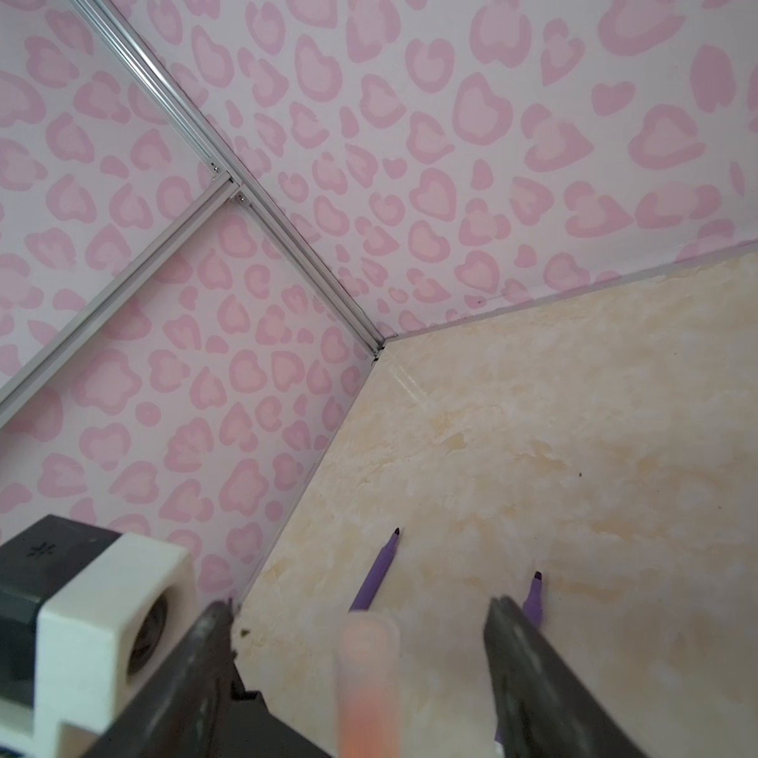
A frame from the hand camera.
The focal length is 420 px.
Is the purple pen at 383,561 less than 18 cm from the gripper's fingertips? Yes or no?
no
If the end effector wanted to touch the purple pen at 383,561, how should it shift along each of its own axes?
right: 3.3 cm, down: 29.4 cm, forward: 27.5 cm
